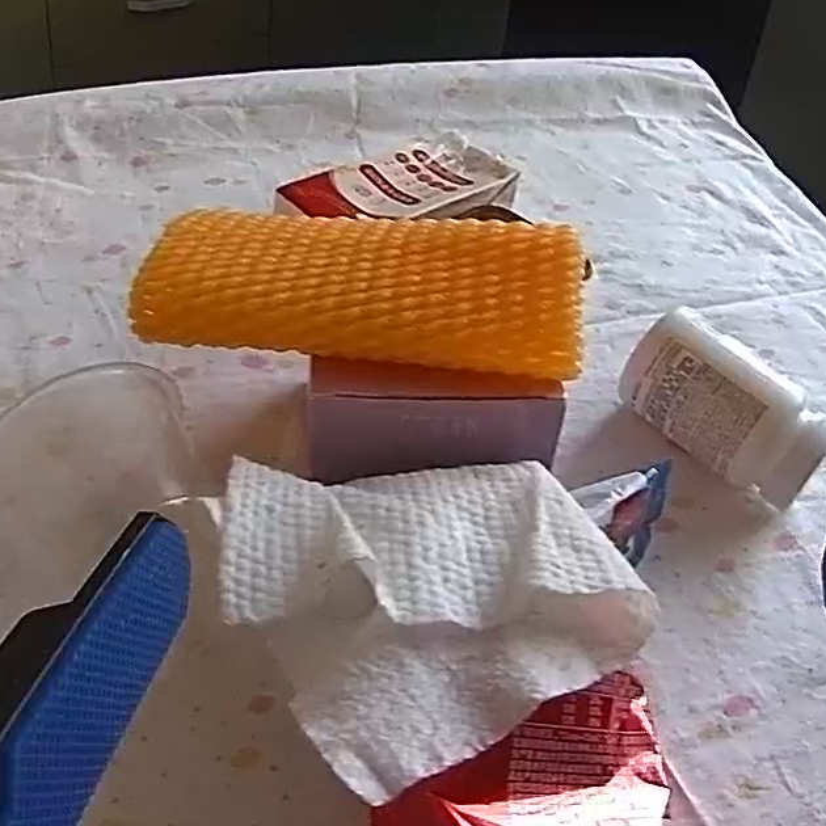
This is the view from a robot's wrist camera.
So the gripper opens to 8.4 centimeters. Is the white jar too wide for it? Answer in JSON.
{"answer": false}
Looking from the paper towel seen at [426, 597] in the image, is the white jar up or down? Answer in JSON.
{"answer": "up"}
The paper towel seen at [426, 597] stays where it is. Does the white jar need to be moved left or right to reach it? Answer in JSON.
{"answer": "left"}
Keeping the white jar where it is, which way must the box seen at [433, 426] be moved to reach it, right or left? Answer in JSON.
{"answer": "right"}
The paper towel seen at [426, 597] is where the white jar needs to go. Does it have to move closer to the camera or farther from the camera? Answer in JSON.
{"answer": "closer"}
